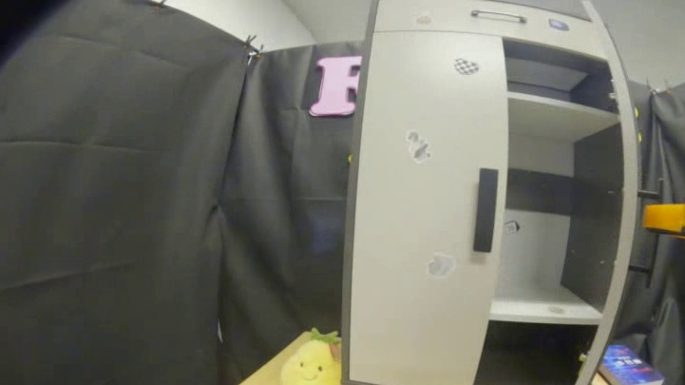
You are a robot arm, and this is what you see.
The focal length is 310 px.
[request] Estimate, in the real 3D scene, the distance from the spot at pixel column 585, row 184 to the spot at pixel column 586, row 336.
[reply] The spot at pixel column 586, row 336 lies at a distance from the spot at pixel column 585, row 184 of about 43.1 cm.
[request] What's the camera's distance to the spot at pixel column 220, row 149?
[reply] As far as I can tell, the spot at pixel column 220, row 149 is 131.7 cm from the camera.
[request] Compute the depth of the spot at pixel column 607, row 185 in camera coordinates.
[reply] The range from the camera to the spot at pixel column 607, row 185 is 48.5 cm.
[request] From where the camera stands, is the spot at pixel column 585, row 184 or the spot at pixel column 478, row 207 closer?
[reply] From the camera's viewpoint, the closer of the spot at pixel column 585, row 184 and the spot at pixel column 478, row 207 is the spot at pixel column 478, row 207.
